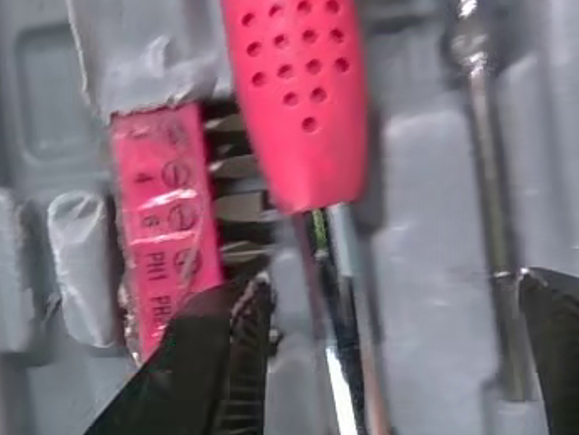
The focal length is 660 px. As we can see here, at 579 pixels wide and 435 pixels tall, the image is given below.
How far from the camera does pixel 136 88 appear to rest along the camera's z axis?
118mm

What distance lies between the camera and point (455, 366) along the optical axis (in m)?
0.113

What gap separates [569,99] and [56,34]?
3.70 inches

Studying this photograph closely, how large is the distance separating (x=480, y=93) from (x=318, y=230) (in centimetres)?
3.7

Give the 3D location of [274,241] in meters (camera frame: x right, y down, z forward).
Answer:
(-0.003, 0.004, 0.120)

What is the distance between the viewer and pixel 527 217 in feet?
0.363

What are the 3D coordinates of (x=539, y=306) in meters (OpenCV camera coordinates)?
(0.042, 0.015, 0.106)

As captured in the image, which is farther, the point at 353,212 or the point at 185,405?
the point at 353,212

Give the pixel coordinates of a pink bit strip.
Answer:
(161, 256)

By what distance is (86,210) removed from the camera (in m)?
0.122

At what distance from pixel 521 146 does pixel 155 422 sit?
0.077 meters

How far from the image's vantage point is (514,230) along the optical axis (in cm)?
11.1

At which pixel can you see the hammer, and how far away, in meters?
(287, 20), 0.112 meters

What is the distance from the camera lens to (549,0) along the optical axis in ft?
0.359

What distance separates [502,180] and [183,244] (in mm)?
57

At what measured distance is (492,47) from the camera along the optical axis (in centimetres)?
11.3

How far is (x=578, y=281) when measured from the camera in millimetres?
104

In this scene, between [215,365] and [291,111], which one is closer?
[215,365]
